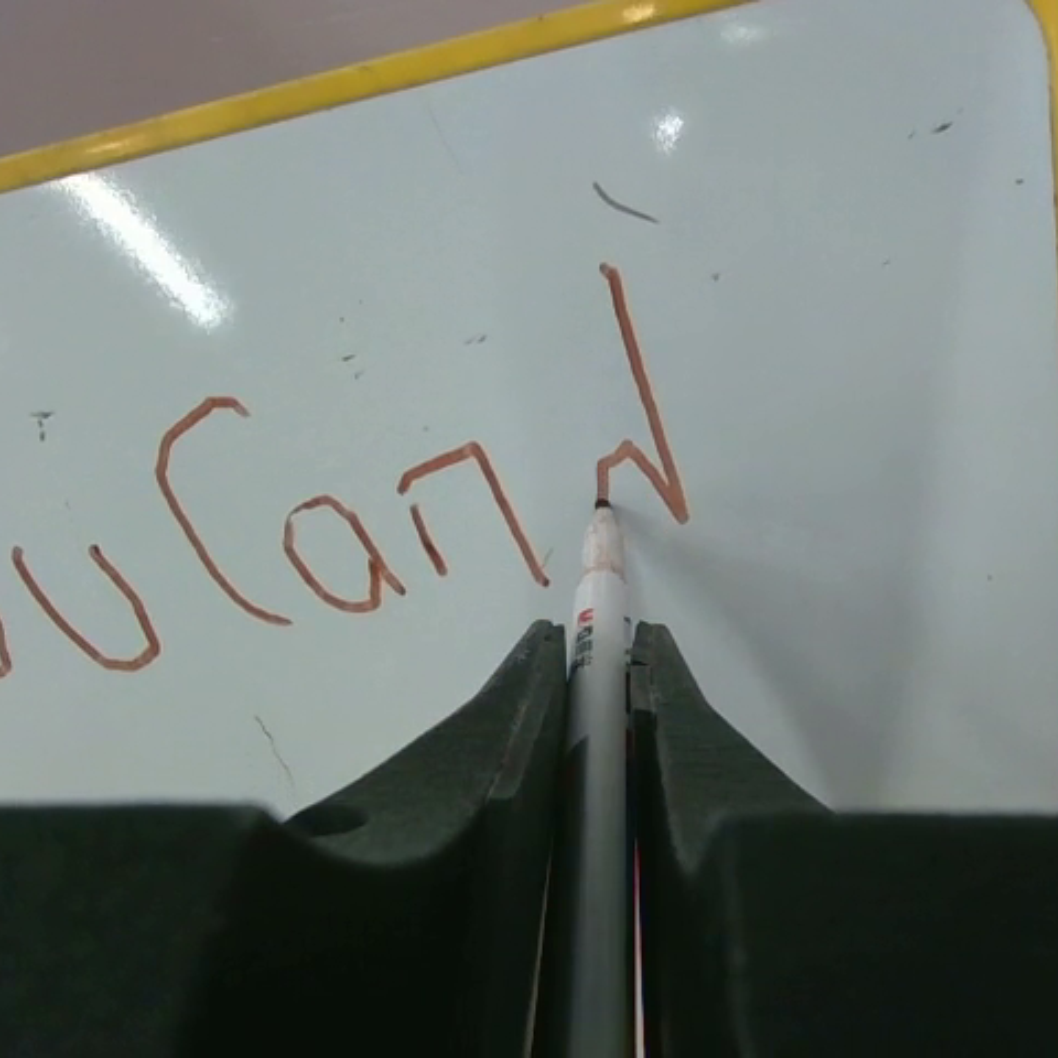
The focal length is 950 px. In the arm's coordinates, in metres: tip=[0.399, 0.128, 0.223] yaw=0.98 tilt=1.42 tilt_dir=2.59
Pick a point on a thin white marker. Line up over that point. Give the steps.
Thin white marker: at (598, 629)
Going straight down, the gripper lands at: (775, 887)
Offset right in the image ≈ 0.001 m
Offset up in the image ≈ -0.001 m
Image right, in the arm's axes = (cos(yaw), sin(yaw)) = (cos(0.98), sin(0.98)) = (0.557, 0.830)
Image up, in the arm's axes = (-sin(yaw), cos(yaw)) = (-0.830, 0.557)
Move = offset right · image right + offset up · image up = 0.001 · (0.557, 0.830) + (-0.001) · (-0.830, 0.557) = (0.001, 0.000) m
Target = tip + move = (0.399, 0.128) + (0.001, 0.000) = (0.400, 0.128) m
Distance to move = √(0.001² + 0.000²) = 0.001 m
Lined up already (within 0.02 m)? 0.001 < 0.02, so yes
